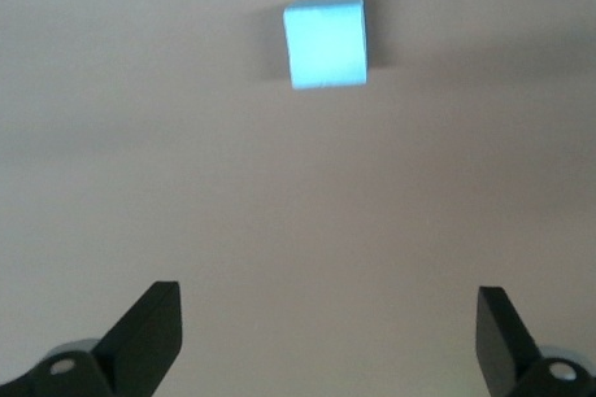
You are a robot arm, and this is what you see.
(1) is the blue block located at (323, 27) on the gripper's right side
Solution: No.
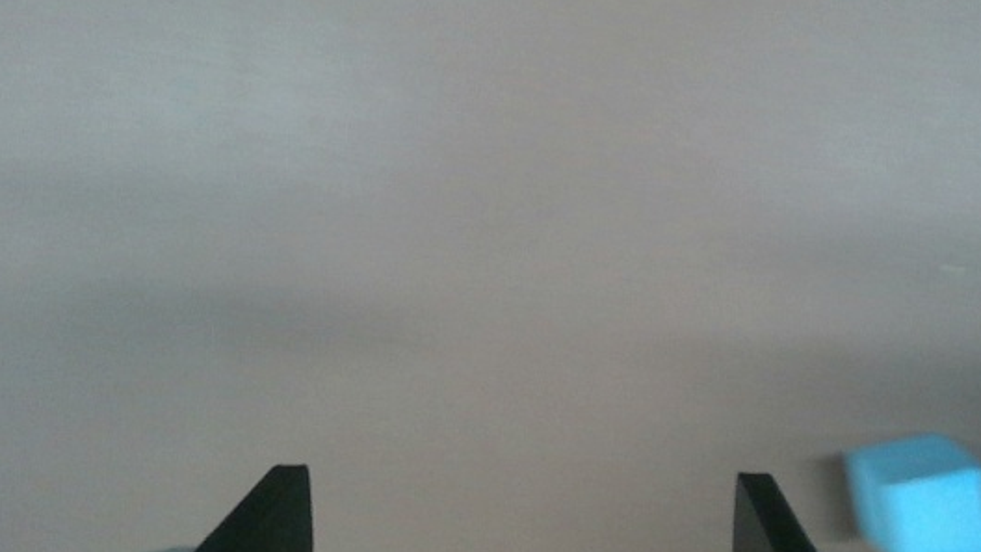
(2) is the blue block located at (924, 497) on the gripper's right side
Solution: Yes.
